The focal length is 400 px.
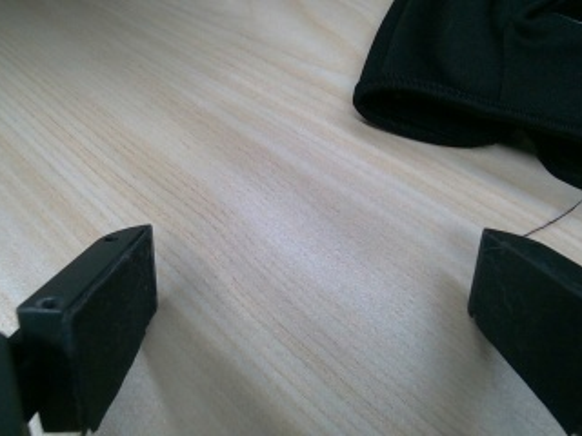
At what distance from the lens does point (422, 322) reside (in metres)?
0.10

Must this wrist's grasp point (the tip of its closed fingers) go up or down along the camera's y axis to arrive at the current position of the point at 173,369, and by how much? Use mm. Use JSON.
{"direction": "down", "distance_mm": 30}

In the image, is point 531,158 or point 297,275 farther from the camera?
point 531,158

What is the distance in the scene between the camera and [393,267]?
0.11 metres

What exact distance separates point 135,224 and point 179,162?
0.95 inches

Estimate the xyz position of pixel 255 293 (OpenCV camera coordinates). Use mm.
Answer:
(-9, 20, 104)

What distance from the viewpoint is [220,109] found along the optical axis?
134 millimetres

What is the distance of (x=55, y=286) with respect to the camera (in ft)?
0.19

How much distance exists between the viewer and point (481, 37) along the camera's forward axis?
137mm

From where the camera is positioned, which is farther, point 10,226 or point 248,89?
point 248,89

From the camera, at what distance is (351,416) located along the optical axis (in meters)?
0.09

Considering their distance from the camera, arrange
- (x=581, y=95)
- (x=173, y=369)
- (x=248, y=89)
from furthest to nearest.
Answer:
(x=248, y=89) → (x=581, y=95) → (x=173, y=369)

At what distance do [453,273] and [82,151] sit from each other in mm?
117

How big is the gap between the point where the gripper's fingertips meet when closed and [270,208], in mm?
14

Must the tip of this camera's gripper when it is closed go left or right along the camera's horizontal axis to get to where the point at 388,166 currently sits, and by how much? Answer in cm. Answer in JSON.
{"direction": "right", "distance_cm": 2.6}

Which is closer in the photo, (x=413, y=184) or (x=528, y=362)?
(x=528, y=362)

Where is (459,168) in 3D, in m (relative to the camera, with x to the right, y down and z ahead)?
(0.052, -0.016, 0.125)

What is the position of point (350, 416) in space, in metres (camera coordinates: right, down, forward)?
(0.013, 0.045, 0.091)

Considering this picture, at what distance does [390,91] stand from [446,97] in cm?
1.6

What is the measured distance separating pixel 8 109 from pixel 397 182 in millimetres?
133

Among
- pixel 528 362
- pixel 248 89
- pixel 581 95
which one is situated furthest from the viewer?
pixel 248 89

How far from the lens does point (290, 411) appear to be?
0.297ft

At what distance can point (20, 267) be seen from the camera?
0.10m

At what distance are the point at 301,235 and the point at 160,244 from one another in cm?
3.9

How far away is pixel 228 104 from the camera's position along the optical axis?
5.33 inches

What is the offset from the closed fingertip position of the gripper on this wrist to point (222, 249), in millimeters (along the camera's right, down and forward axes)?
(-23, 2, -3)
